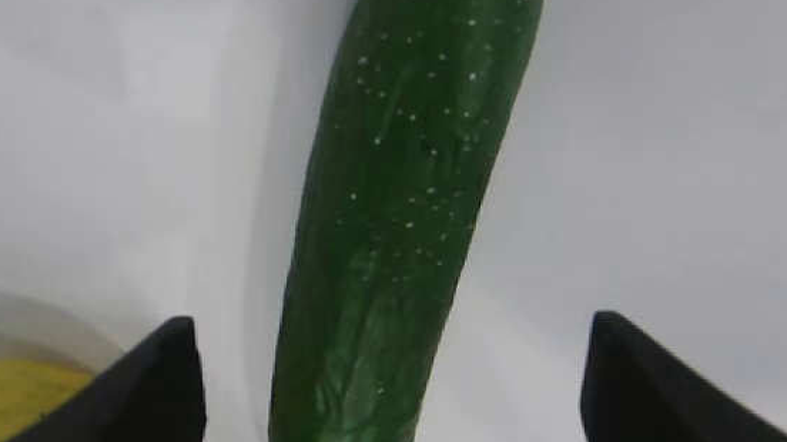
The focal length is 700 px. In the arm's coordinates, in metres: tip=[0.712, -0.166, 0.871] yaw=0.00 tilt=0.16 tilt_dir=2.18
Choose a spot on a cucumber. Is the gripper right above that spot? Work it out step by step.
Cucumber: at (407, 244)
Where the gripper would land: (400, 280)
Gap right in the picture ≈ 0.001 m
Gap up in the picture ≈ 0.008 m
Picture right, in the arm's axes = (cos(yaw), sin(yaw)) = (cos(0.00), sin(0.00)) = (1.000, 0.000)
Picture up, in the arm's axes = (-sin(yaw), cos(yaw)) = (0.000, 1.000)
Move = gap right × picture right + gap up × picture up = 0.001 × (1.000, 0.000) + 0.008 × (0.000, 1.000) = (0.001, 0.008) m
Goal = tip + move = (0.712, -0.166) + (0.001, 0.008) = (0.713, -0.158) m
Length of the move = √(0.001² + 0.008²) = 0.008 m
Lined up (within 0.02 m)? 0.008 < 0.02, so yes
